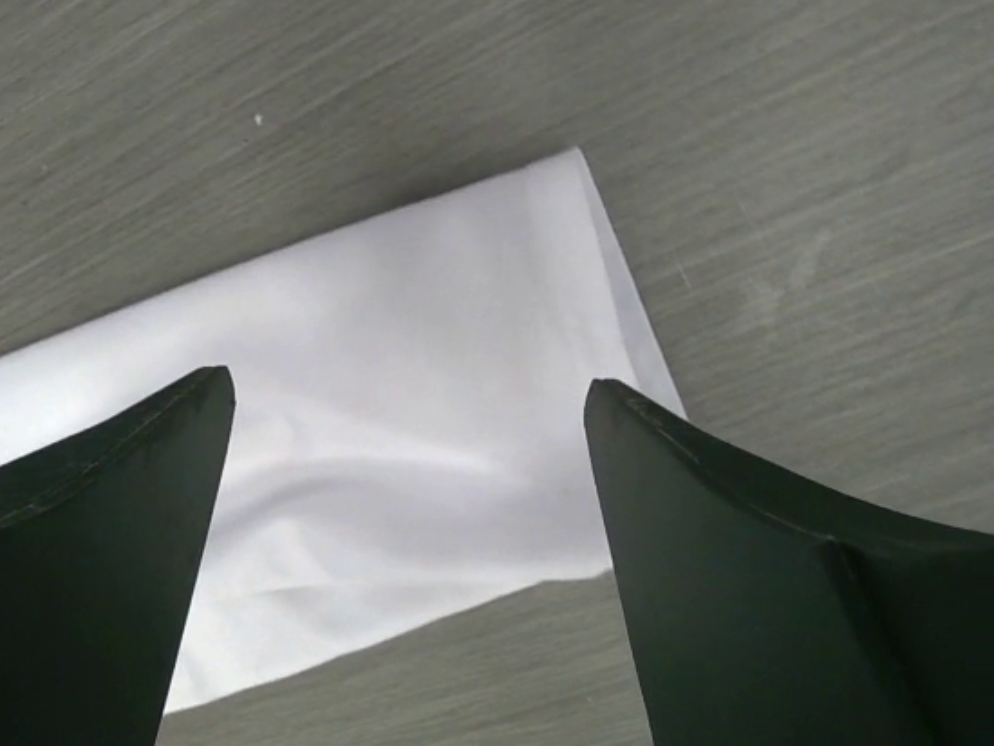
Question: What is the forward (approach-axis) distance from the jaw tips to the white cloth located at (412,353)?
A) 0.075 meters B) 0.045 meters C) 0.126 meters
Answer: A) 0.075 meters

